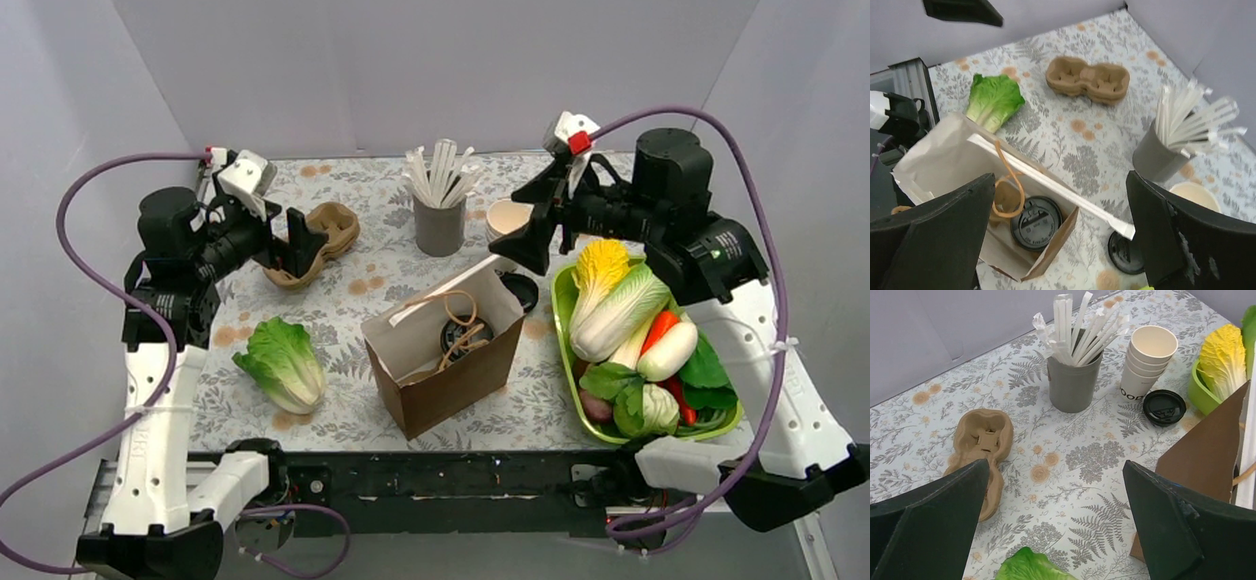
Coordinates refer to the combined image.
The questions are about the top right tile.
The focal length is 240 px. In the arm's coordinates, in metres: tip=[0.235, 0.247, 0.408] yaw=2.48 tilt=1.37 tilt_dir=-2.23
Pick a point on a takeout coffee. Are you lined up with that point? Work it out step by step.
Takeout coffee: at (1036, 224)
Going straight down, the gripper lands at: (1063, 222)
Offset right in the image ≈ -0.047 m
Offset up in the image ≈ 0.022 m
Image right, in the arm's axes = (cos(yaw), sin(yaw)) = (cos(2.48), sin(2.48)) = (-0.789, 0.614)
Image up, in the arm's axes = (-sin(yaw), cos(yaw)) = (-0.614, -0.789)
Move = offset right × image right + offset up × image up = -0.047 × (-0.789, 0.614) + 0.022 × (-0.614, -0.789) = (0.024, -0.046) m
Target = tip + move = (0.235, 0.247) + (0.024, -0.046) = (0.259, 0.201) m
Length of the move = √(0.024² + (-0.046)²) = 0.052 m
Lined up (within 0.02 m)? 0.052 ≥ 0.02, so no
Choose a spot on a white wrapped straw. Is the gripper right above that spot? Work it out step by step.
White wrapped straw: at (1051, 184)
Going straight down, the gripper lands at: (1063, 222)
Offset right in the image ≈ -0.015 m
Offset up in the image ≈ 0.040 m
Image right, in the arm's axes = (cos(yaw), sin(yaw)) = (cos(2.48), sin(2.48)) = (-0.789, 0.614)
Image up, in the arm's axes = (-sin(yaw), cos(yaw)) = (-0.614, -0.789)
Move = offset right × image right + offset up × image up = -0.015 × (-0.789, 0.614) + 0.040 × (-0.614, -0.789) = (-0.013, -0.041) m
Target = tip + move = (0.235, 0.247) + (-0.013, -0.041) = (0.222, 0.206) m
Length of the move = √((-0.013)² + (-0.041)²) = 0.043 m
Lined up (within 0.02 m)? 0.043 ≥ 0.02, so no
